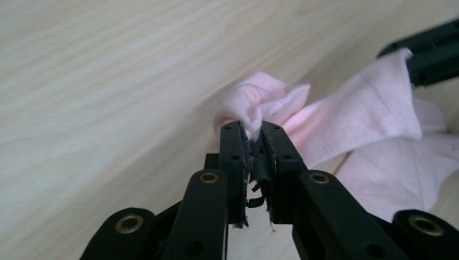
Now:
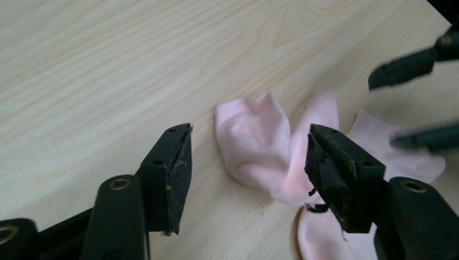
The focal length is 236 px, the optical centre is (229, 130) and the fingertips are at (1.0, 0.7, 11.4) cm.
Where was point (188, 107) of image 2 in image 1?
[206, 73]
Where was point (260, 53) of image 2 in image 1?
[282, 21]
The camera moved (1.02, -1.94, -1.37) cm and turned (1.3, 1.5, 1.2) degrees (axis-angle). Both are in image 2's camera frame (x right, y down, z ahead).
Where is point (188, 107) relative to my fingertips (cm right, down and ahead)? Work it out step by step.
Same point in image 1: (206, 73)
Lens distortion: small
With the camera's turn undone = (206, 73) rotated by (-1.3, -1.5, -1.2) degrees = (199, 79)
Disparity in y = 79 - 107 = -28 px
Pixels from centre = 79 - 130 = -51 px
Depth = (focal length · move down - pixels from centre · move ahead) / disparity = (236 · (-1.94) - (-51) · (-1.37)) / (-28) = (-457.84 - 69.87) / (-28) = -527.71 / (-28) = 18.8 cm
Right of the camera = (x - centre x) · depth / focal length = (188 - 229) · 18.8 / 236 = -3.3 cm
Down from the camera = (y - centre y) · depth / focal length = (107 - 130) · 18.8 / 236 = -1.8 cm
From the fingertips = (right, down, depth) - fingertips = (-3.3, -1.8, 18.8) - (1.0, 0.7, 11.4) = (-4.3, -2.5, 7.4) cm
If I closed now, would that point be between the fingertips? no
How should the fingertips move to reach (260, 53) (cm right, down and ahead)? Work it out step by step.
Same point in image 1: (282, 21)
Lens distortion: small
With the camera's turn undone = (282, 21) rotated by (-1.3, -1.5, -1.2) degrees = (273, 27)
Disparity in y = 27 - 53 = -26 px
Pixels from centre = 27 - 130 = -103 px
Depth = (focal length · move down - pixels from centre · move ahead) / disparity = (236 · (-1.94) - (-103) · (-1.37)) / (-26) = (-457.84 - 141.11) / (-26) = -598.95 / (-26) = 23.0 cm
Right of the camera = (x - centre x) · depth / focal length = (260 - 229) · 23.0 / 236 = 3.0 cm
Down from the camera = (y - centre y) · depth / focal length = (53 - 130) · 23.0 / 236 = -7.5 cm
From the fingertips = (right, down, depth) - fingertips = (3.0, -7.5, 23.0) - (1.0, 0.7, 11.4) = (2.0, -8.2, 11.6) cm
If I closed now, would that point be between the fingertips? no
